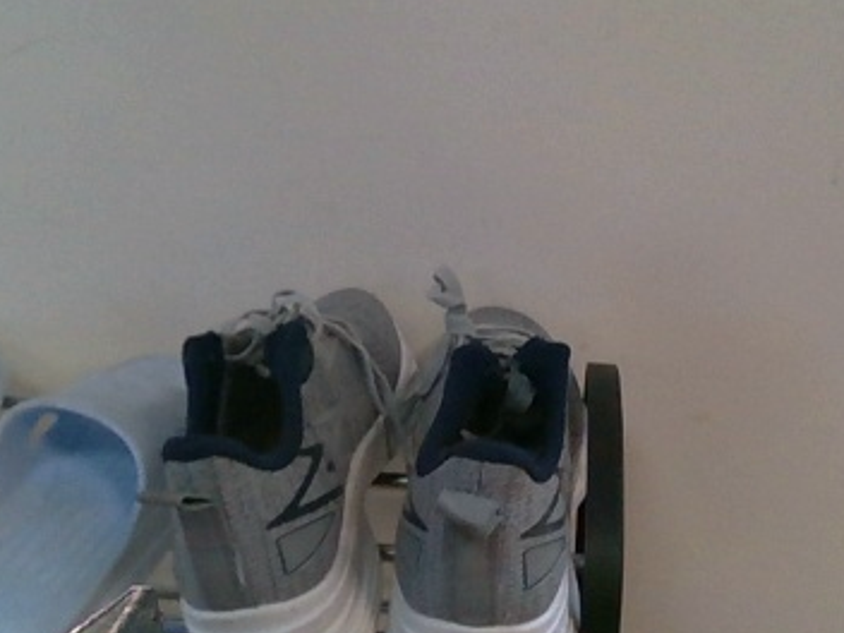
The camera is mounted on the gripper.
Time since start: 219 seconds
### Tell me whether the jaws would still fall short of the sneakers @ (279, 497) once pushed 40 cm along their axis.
no

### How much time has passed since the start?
219 seconds have passed since the start.

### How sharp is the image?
Slightly soft and grainy.

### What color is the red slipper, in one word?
Blue

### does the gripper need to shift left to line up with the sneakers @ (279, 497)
yes

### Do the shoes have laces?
Yes, light grey laces.

